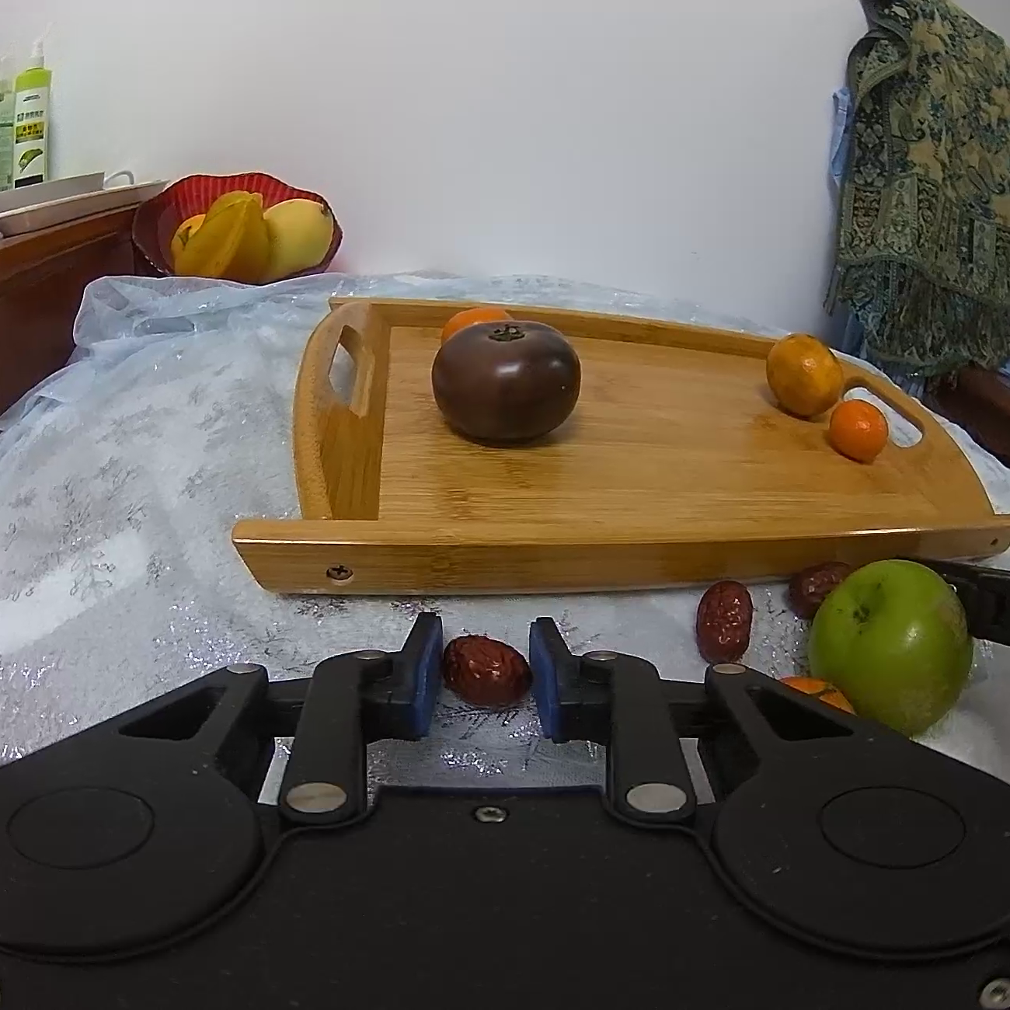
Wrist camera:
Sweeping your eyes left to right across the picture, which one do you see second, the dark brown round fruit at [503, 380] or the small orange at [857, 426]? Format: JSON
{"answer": "the small orange"}
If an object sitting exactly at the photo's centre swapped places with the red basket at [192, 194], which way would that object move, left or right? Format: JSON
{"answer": "left"}
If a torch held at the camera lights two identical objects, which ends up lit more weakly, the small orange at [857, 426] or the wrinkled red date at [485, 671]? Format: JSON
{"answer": "the small orange"}
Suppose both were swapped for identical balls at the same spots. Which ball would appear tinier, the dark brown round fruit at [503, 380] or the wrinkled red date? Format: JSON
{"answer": "the dark brown round fruit"}
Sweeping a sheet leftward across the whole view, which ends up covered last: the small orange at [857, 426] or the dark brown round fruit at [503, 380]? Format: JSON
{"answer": "the dark brown round fruit"}
